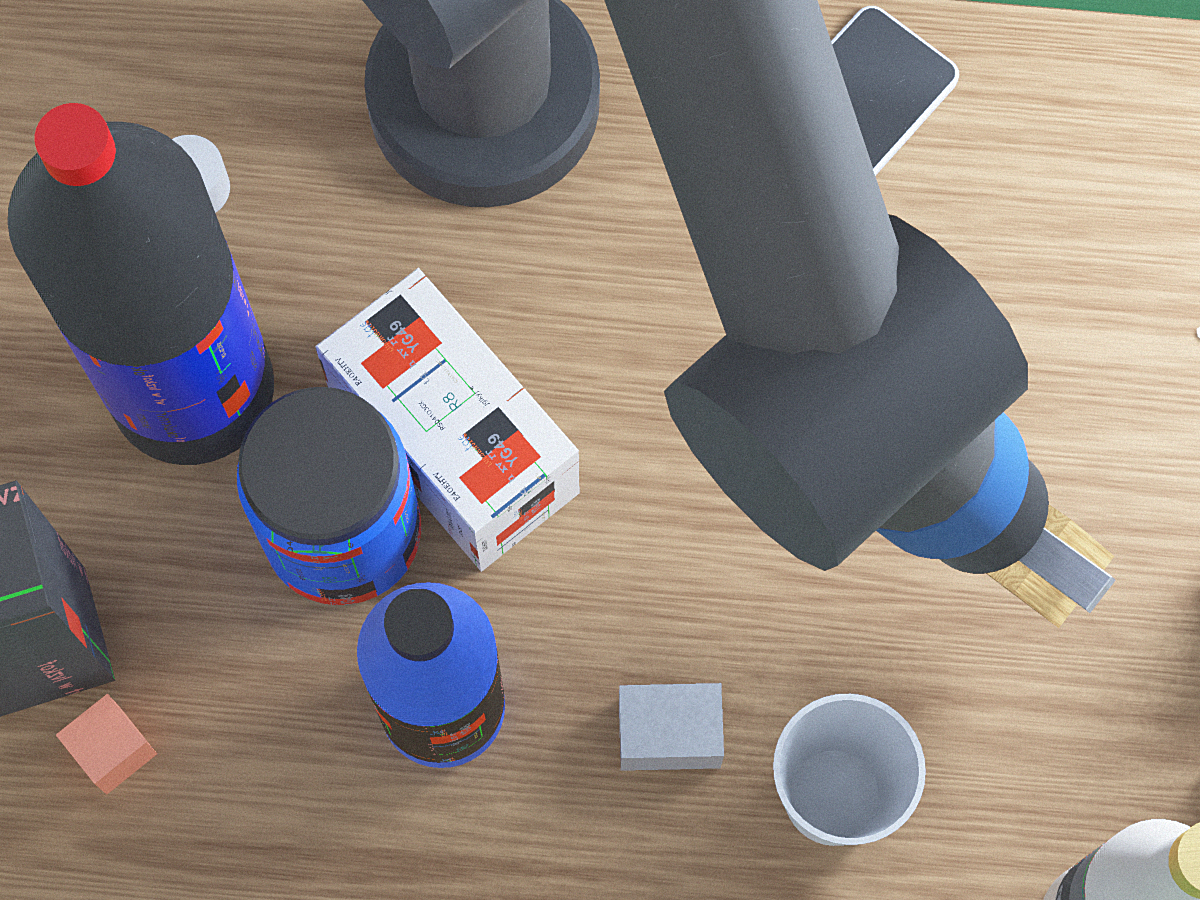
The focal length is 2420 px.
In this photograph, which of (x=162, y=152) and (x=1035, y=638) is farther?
(x=1035, y=638)

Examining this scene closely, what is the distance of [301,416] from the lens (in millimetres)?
1148

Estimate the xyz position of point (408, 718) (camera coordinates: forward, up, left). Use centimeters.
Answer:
(110.5, -12.3, 8.8)

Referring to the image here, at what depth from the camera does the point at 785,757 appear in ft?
3.823

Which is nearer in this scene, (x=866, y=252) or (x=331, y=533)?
(x=866, y=252)

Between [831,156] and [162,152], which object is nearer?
[831,156]

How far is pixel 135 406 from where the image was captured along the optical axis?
3.871 ft

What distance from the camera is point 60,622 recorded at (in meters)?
1.110

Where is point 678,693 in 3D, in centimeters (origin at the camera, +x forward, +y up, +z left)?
(119.8, -12.1, -3.9)

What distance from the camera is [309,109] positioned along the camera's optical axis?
1.331m

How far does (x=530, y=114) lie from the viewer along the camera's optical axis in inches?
50.59

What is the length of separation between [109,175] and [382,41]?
333 millimetres

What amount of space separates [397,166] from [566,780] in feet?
1.129

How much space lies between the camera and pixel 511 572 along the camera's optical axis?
1.252m

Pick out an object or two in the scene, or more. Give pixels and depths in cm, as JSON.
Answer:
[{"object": "block", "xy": [671, 726], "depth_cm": 119.2}, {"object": "bottle", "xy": [433, 674], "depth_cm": 107.8}]

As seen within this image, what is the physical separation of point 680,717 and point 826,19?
413mm

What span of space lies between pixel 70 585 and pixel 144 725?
95 millimetres

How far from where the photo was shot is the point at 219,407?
120.6 centimetres
